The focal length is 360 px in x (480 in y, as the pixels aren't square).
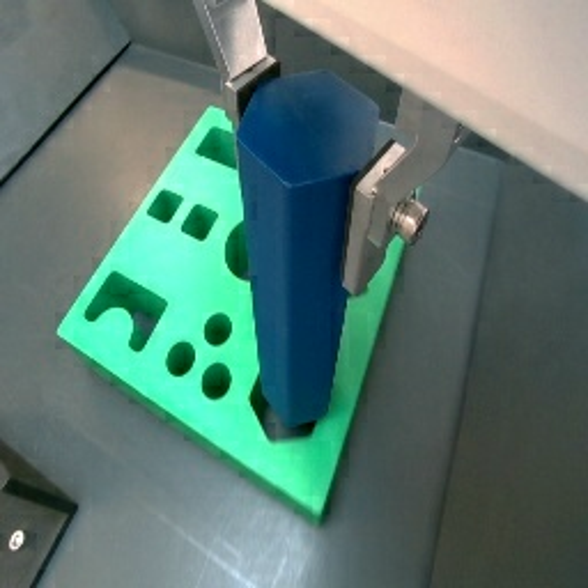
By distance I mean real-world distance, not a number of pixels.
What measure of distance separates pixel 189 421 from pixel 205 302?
0.07 m

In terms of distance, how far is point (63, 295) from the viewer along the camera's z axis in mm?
356

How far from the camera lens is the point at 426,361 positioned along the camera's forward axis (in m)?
0.30

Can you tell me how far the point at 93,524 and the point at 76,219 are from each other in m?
0.25

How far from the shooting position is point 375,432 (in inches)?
11.09

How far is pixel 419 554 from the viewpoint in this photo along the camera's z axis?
0.25 metres

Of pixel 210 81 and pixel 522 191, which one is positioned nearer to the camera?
pixel 522 191

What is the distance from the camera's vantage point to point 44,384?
0.32 metres

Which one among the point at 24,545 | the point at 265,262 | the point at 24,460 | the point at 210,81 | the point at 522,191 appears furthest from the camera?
the point at 210,81

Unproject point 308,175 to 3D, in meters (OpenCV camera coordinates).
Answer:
(0.007, -0.029, 0.116)

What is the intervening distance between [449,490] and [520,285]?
0.14 meters

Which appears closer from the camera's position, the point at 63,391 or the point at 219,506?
the point at 219,506

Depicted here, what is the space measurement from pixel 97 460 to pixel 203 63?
407 millimetres

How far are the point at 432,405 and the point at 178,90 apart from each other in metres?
0.43

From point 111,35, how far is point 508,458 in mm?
612

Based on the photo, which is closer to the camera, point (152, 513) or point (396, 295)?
point (152, 513)

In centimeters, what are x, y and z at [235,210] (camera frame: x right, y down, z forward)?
(-4.6, -5.6, 31.9)

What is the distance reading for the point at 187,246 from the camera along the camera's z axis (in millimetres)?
306

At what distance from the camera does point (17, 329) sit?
34.2 cm

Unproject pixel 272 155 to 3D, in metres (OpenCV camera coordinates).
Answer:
(-0.005, -0.035, 0.120)

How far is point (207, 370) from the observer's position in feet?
0.85

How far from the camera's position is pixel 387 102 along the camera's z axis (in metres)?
0.41

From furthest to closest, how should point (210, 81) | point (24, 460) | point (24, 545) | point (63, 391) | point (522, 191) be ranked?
point (210, 81) → point (522, 191) → point (63, 391) → point (24, 460) → point (24, 545)
